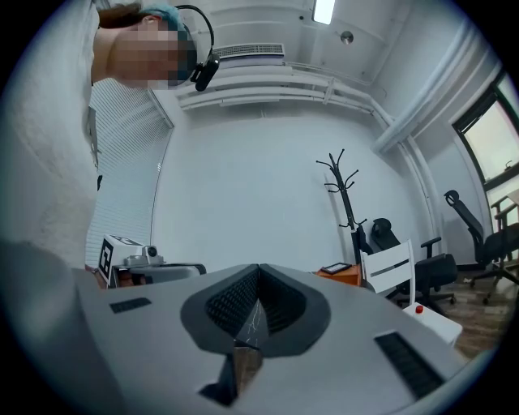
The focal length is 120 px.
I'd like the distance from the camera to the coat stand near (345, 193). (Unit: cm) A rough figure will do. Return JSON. {"answer_cm": 97}
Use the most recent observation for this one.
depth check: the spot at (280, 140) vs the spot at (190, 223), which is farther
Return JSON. {"answer": "spot at (280, 140)"}
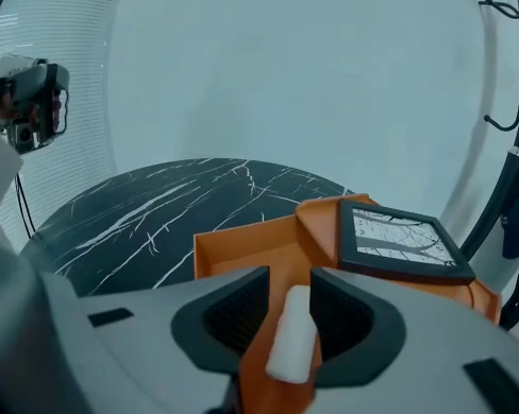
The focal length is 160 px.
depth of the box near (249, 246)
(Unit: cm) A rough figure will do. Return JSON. {"answer_cm": 21}
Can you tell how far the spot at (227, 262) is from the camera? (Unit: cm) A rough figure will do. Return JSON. {"answer_cm": 21}
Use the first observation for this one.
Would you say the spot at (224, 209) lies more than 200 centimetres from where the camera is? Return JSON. {"answer": false}
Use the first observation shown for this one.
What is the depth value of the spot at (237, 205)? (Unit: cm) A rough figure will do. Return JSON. {"answer_cm": 116}
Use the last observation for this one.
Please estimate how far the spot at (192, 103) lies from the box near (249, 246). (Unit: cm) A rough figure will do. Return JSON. {"answer_cm": 78}
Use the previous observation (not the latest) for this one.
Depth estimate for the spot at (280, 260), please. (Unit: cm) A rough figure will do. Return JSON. {"answer_cm": 101}
